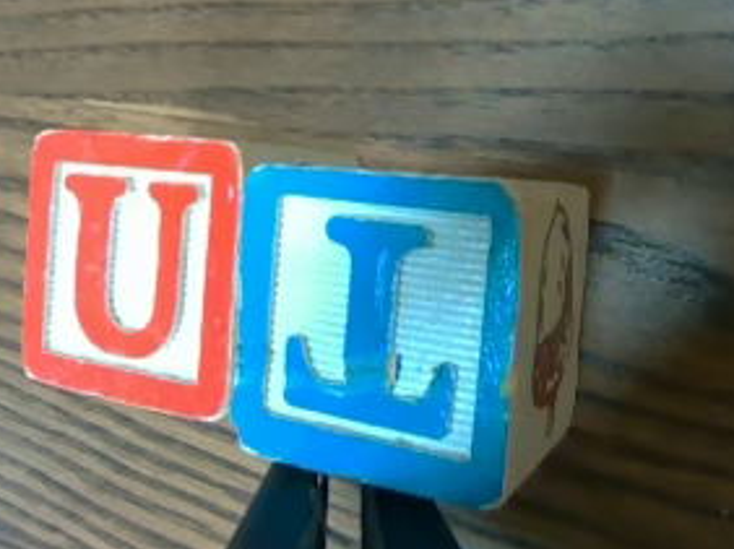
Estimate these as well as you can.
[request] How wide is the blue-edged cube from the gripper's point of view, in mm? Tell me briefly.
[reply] I'd say 38 mm.
